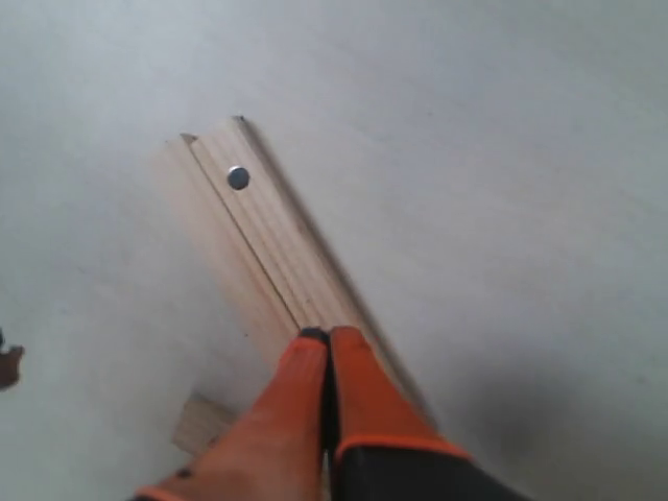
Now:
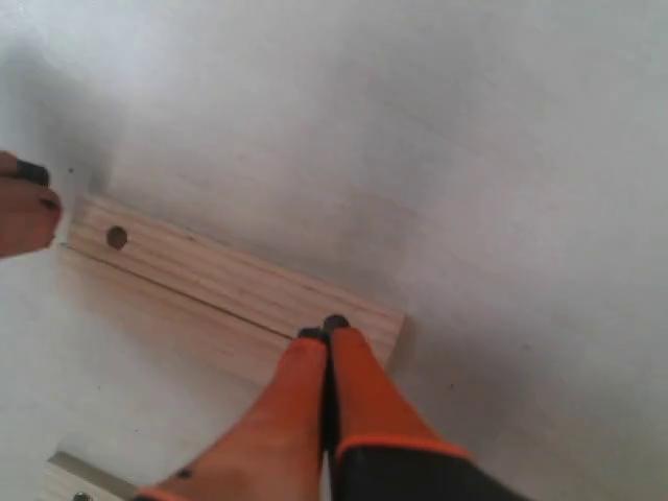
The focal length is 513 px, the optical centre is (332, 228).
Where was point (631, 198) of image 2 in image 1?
out of view
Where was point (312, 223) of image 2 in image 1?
[504, 195]
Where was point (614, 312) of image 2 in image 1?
out of view
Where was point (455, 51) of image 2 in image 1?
out of view
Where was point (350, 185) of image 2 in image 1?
[555, 158]
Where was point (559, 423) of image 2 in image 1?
out of view
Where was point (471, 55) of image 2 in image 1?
out of view
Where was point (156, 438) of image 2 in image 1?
hidden
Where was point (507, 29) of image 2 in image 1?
out of view
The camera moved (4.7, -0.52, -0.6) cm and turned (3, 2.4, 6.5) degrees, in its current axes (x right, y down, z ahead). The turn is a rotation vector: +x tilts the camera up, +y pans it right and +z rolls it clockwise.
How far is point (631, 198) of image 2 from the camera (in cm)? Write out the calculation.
Match in image 1: out of view, so can't triangulate
Depth ≈ 13.3 cm
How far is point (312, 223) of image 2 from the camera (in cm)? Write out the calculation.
Match in image 1: (504, 195)
Lens distortion: small
Without the rotation = (504, 195) rotated by (-3, -2.4, -6.5) degrees = (477, 204)
Shift in x = 477 - 312 = 165 px
Pixels from centre = 477 - 332 = 145 px
Depth = (focal length · move right - pixels from centre · move ahead) / shift = (513 · 4.7 - 145 · (-0.6)) / 165 = (2411.1 - (-87)) / 165 = 2498.1 / 165 = 15.1 cm
